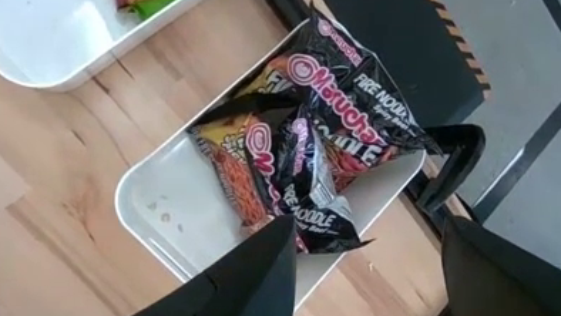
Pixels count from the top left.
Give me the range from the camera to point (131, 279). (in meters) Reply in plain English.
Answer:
Relative to the camera, point (131, 279) sits at a depth of 0.35 m.
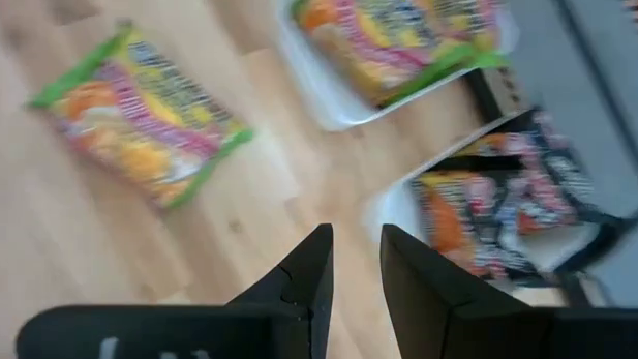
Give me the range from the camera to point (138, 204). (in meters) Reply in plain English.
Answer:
Relative to the camera, point (138, 204) sits at a depth of 0.31 m.
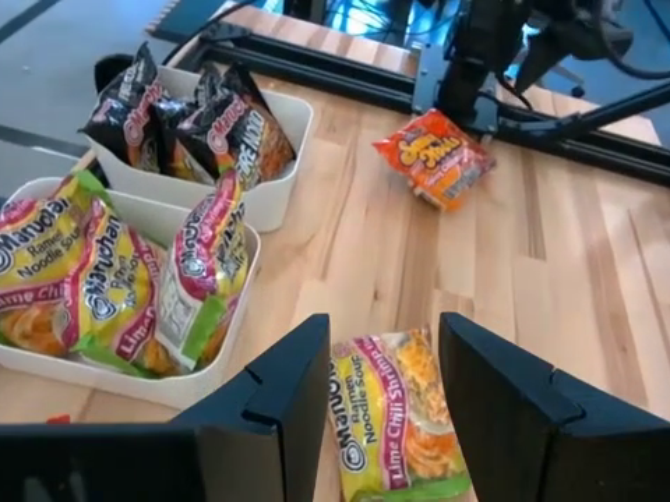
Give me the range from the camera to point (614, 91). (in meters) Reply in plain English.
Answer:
Relative to the camera, point (614, 91) sits at a depth of 2.64 m.
